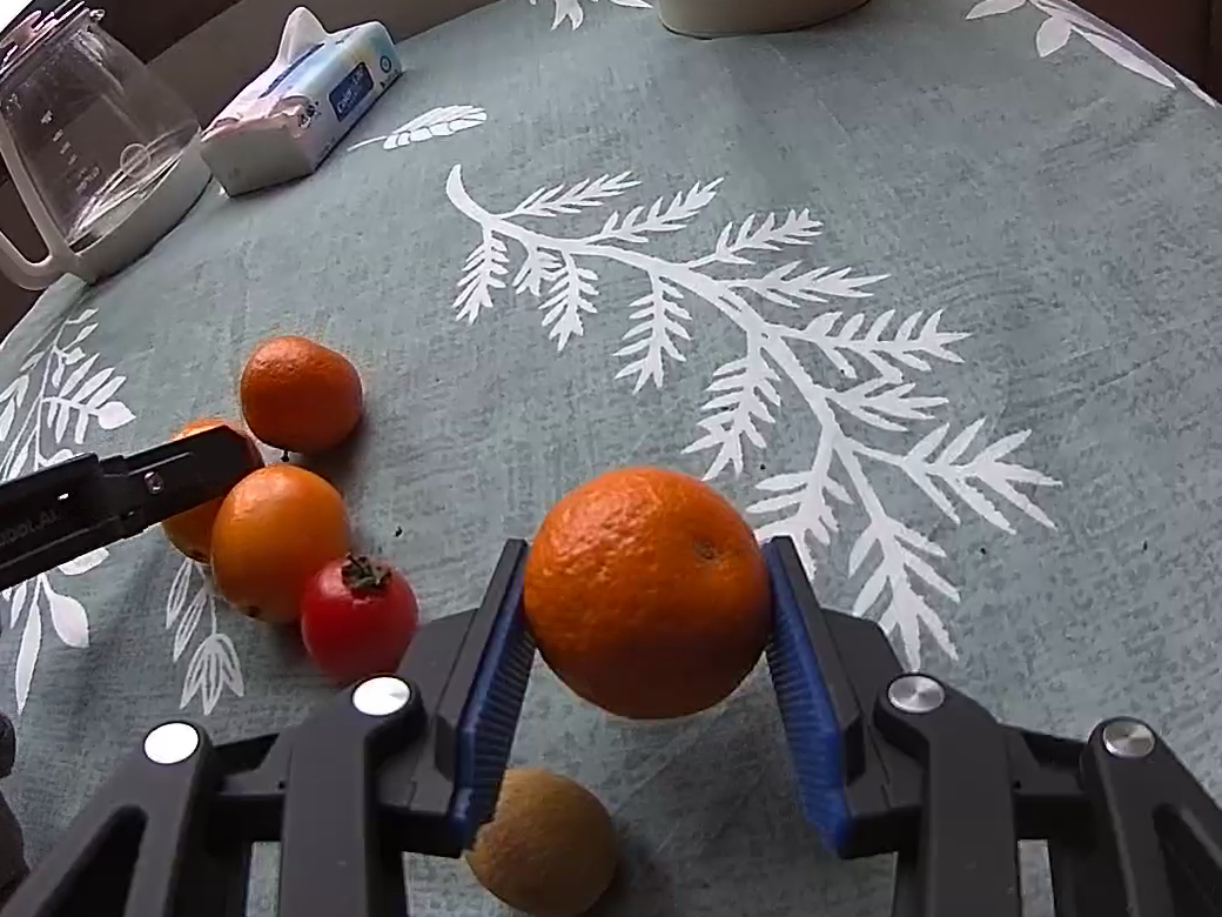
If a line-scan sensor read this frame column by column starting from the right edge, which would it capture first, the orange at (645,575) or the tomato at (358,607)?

the orange

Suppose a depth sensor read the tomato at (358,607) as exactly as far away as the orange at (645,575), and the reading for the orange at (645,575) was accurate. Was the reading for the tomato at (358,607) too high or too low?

too low

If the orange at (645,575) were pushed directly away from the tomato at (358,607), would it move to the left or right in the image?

right

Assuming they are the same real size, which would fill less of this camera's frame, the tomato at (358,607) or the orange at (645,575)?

the tomato

